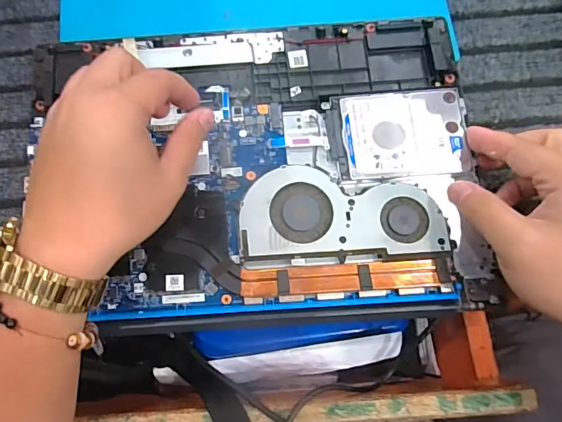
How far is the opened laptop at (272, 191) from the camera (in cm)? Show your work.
Opposite edges: (106, 284), (499, 284)
Physical span ≈ 31.1 cm
Span in pixels = 499 - 106 = 393 px
Focal length ≈ 450 px
Distance = focal length * physical span / span in pixels = 450 * 31.1 / 393 = 35.6 cm
